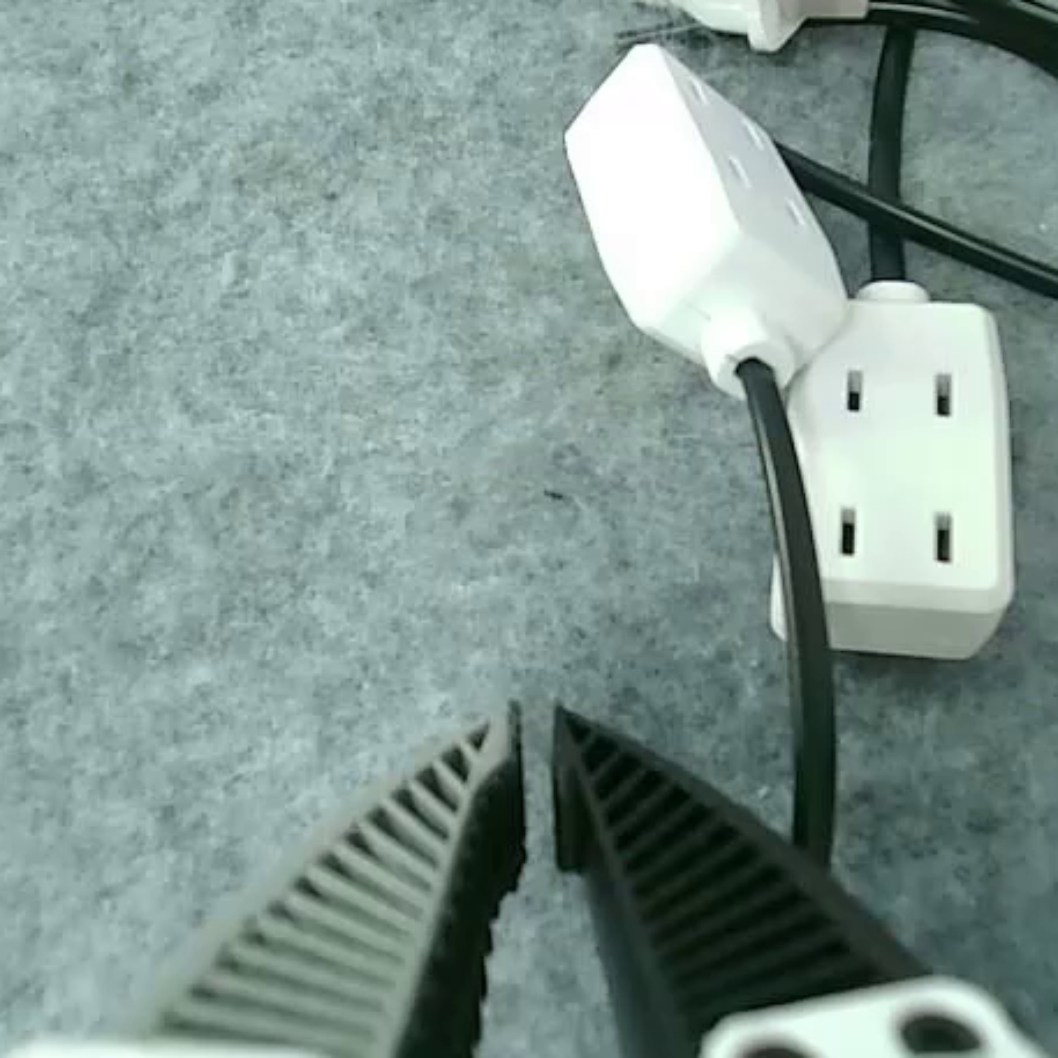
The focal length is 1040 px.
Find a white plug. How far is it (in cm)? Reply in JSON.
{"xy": [897, 410], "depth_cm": 14.3}
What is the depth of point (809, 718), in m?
0.125
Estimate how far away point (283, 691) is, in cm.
16.0
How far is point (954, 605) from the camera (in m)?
0.134
